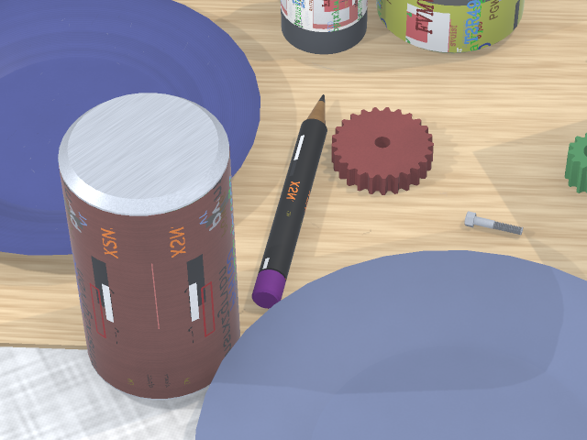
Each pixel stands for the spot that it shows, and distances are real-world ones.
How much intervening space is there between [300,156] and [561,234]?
0.413 ft

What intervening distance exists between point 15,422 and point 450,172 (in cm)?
23.8

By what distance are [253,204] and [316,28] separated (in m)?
0.110

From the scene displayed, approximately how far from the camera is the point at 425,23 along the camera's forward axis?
887 millimetres

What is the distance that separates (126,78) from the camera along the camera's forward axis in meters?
0.890

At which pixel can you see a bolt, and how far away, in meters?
(491,224), 0.819 meters

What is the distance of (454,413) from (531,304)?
0.211ft

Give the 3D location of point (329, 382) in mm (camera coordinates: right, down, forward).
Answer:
(15, 68, 757)

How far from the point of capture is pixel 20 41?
0.902m

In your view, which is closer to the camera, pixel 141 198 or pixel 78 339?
pixel 141 198

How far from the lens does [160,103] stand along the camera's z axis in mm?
706

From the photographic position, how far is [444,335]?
773 mm

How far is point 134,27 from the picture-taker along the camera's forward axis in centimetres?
90.4

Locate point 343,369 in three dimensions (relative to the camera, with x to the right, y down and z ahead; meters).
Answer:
(0.021, 0.063, 0.761)

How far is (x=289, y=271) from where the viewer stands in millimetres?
807

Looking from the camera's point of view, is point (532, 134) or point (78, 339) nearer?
point (78, 339)

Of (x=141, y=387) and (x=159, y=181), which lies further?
(x=141, y=387)

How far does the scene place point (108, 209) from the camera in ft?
2.205

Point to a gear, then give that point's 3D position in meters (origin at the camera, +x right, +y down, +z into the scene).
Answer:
[382, 150], at (0.041, -0.032, 0.843)
